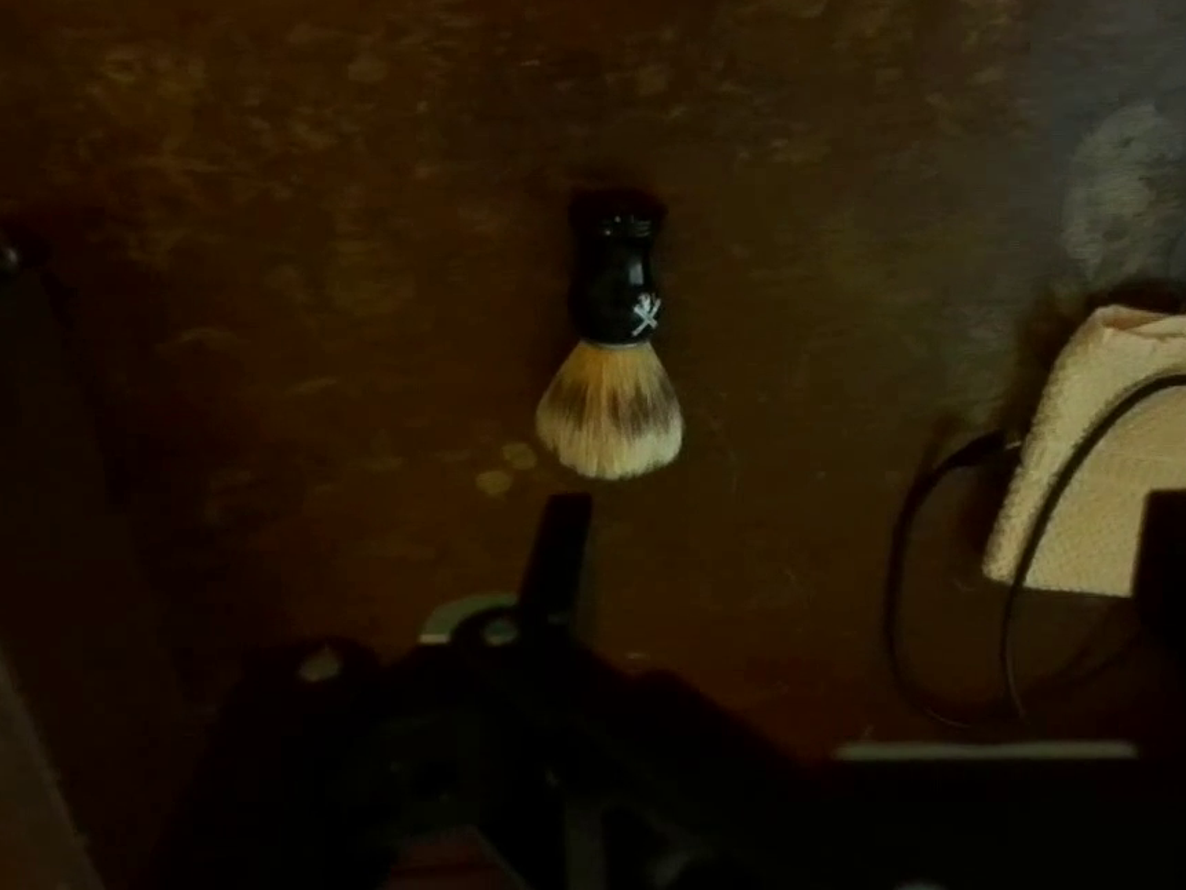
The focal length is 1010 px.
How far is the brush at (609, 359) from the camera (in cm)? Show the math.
Physical span ≈ 10.8 cm
Endpoints: (609, 190), (609, 478)
Span in pixels = 478 - 190 = 288 px
Depth = focal length × physical span / span in pixels = 1010 × 10.8 / 288 = 37.9 cm
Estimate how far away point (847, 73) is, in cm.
36.7
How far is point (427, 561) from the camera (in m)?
0.451
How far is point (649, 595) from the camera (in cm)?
47.1
